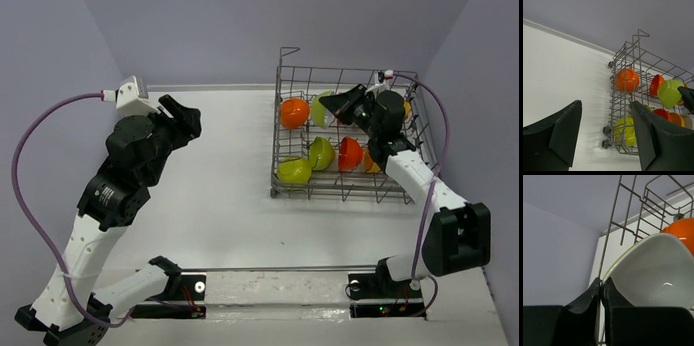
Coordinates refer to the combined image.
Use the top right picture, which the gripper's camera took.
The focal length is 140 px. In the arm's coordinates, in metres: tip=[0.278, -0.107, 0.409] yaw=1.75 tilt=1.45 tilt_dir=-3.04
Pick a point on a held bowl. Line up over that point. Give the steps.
Held bowl: at (669, 93)
Where the gripper would land: (550, 147)
Gap right in the image ~ 0.290 m
Gap up in the image ~ 0.148 m
Image right, in the arm's axes = (cos(yaw), sin(yaw)) = (cos(1.75), sin(1.75)) = (-0.178, 0.984)
Image up, in the arm's axes = (-sin(yaw), cos(yaw)) = (-0.984, -0.178)
Move = gap right * image right + gap up * image up = 0.290 * (-0.178, 0.984) + 0.148 * (-0.984, -0.178) = (-0.197, 0.259) m
Goal = tip + move = (0.278, -0.107) + (-0.197, 0.259) = (0.081, 0.152) m
Distance to move = sqrt((-0.197)**2 + 0.259**2) = 0.325 m
Lined up before the move (within 0.02 m)? 0.325 >= 0.02, so no
